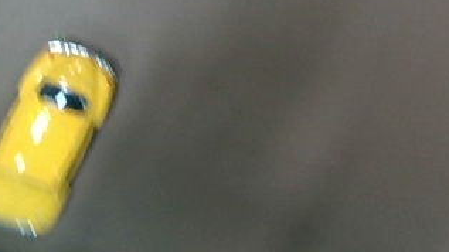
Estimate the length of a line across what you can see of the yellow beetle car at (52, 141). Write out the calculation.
Real size: about 4.3 cm
Opposite edges: (6, 118), (82, 156)
Apparent size = sqrt((82 - 6)^2 + (156 - 118)^2) = 85 px
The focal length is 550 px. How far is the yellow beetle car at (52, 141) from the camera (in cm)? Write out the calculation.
Distance = focal length * real size / apparent size = 550 * 4.3 / 85 = 27.8 cm
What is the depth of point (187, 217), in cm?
32.6
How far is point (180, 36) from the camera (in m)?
0.305
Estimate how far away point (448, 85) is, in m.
0.333
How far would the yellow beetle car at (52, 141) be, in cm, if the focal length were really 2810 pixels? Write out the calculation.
Distance = focal length * real size / apparent size = 2810 * 4.3 / 85 = 142.2 cm
